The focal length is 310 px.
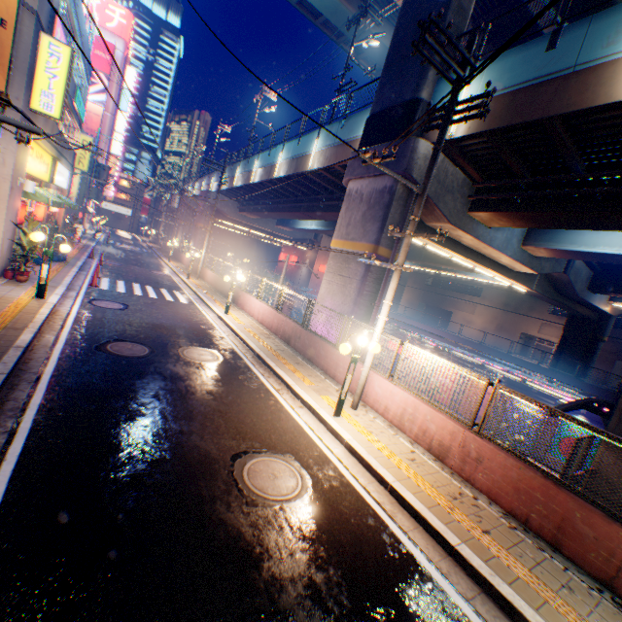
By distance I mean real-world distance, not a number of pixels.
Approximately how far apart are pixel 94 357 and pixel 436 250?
15915 millimetres

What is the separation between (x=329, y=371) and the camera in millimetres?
10953

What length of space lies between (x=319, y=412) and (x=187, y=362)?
4201mm

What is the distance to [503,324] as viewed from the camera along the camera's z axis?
156 feet

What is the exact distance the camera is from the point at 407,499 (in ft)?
18.2

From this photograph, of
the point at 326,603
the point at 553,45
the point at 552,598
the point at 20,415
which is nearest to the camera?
the point at 326,603

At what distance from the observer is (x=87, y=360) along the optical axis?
7.66 m

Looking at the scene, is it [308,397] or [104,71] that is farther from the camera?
[104,71]

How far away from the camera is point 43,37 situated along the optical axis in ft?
34.6

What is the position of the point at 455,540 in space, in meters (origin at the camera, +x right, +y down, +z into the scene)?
(2.27, 3.61, 4.89)

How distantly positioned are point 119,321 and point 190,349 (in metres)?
3.06

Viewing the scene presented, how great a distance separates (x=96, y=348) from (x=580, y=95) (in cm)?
1447

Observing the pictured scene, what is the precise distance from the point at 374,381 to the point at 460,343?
84.2ft

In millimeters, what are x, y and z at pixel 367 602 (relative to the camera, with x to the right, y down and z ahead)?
(688, 3523, 3764)

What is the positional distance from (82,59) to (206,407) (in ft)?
75.0

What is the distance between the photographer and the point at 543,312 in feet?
143

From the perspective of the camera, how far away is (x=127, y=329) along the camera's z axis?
10484 millimetres

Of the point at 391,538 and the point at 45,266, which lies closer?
the point at 391,538

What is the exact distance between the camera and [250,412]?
7410 millimetres

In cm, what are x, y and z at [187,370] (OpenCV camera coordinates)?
(-346, 167, 868)

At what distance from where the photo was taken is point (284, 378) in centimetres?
962

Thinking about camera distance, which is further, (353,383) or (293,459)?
(353,383)

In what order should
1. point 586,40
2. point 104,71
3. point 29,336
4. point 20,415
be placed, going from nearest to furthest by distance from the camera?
point 20,415 < point 29,336 < point 586,40 < point 104,71
